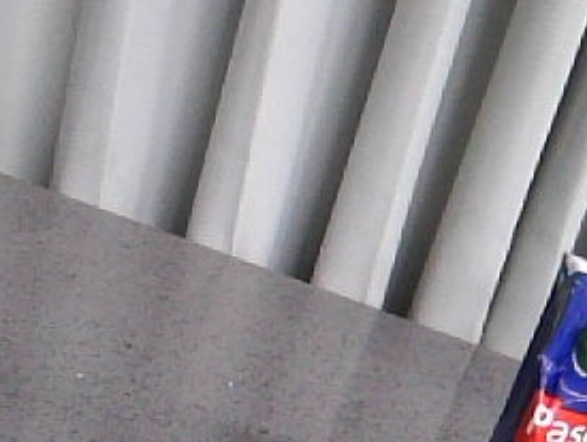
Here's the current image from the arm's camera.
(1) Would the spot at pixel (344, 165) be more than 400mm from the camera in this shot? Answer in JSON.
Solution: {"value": true}
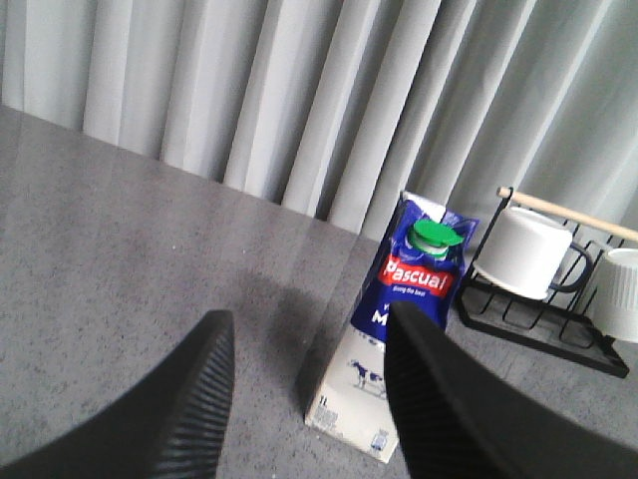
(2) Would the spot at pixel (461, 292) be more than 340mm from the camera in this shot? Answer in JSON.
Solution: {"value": true}
